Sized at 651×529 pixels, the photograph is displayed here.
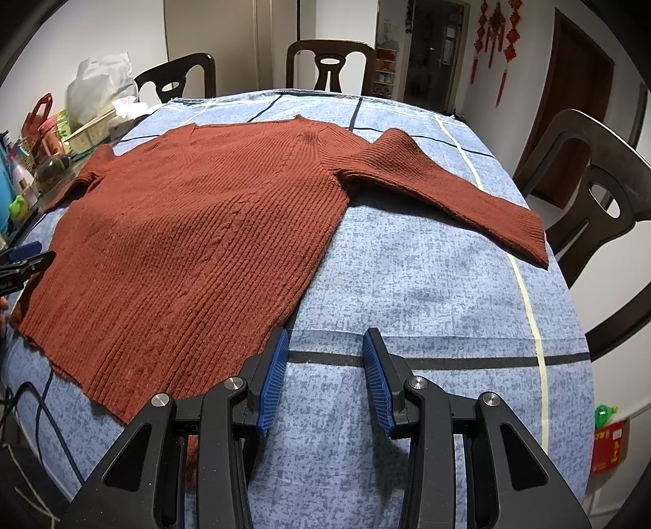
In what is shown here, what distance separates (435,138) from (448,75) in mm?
3448

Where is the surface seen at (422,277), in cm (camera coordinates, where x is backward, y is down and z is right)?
(-14.9, 0.2, 6.2)

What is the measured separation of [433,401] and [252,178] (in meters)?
0.219

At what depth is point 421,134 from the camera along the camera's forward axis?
0.315 meters

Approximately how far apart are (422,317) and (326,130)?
0.263m

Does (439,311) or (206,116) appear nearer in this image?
(439,311)

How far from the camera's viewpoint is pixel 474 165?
0.870 ft

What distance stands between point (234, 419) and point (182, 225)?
138 millimetres

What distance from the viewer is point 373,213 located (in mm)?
186

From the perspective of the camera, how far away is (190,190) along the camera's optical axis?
0.660ft

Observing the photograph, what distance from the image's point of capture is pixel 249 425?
0.210ft

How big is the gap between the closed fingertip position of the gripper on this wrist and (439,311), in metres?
0.068

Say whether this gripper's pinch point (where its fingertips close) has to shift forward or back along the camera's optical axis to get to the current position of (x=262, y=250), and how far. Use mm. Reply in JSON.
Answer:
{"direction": "forward", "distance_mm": 21}

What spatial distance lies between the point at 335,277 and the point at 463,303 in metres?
0.081

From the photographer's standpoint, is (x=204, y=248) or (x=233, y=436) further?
(x=204, y=248)

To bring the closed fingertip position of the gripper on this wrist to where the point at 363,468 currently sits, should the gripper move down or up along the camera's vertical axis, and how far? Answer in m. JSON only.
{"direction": "down", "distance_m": 0.048}

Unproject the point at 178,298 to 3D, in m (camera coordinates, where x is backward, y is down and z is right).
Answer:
(-0.127, 0.014, -0.083)

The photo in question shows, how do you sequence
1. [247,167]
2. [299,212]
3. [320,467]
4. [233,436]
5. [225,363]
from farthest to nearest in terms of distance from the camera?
[247,167]
[299,212]
[225,363]
[320,467]
[233,436]

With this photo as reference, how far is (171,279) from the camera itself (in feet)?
0.445

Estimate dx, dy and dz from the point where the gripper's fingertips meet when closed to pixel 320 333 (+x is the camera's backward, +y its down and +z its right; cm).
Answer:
(0.3, -0.6, -0.2)

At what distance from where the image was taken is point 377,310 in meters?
0.135

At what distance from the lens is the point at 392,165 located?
20.3cm

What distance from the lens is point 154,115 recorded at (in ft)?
1.339

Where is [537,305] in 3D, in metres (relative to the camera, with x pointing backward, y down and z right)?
(-0.136, 0.024, 0.161)

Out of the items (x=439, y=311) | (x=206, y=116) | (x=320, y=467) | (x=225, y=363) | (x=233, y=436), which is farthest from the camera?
(x=206, y=116)

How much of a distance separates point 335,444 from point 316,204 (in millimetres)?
153

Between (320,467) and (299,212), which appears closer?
(320,467)
